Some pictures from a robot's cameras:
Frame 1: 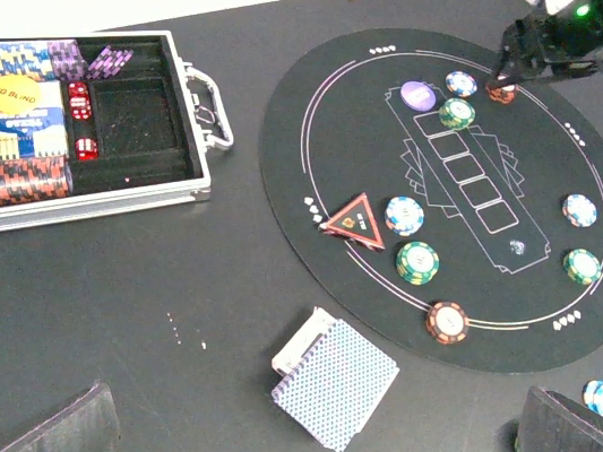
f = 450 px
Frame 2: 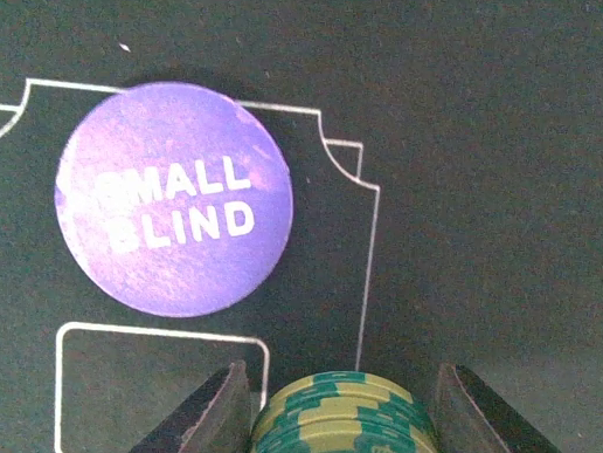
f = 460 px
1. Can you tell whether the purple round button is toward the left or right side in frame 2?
left
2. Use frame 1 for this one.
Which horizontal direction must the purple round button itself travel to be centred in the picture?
left
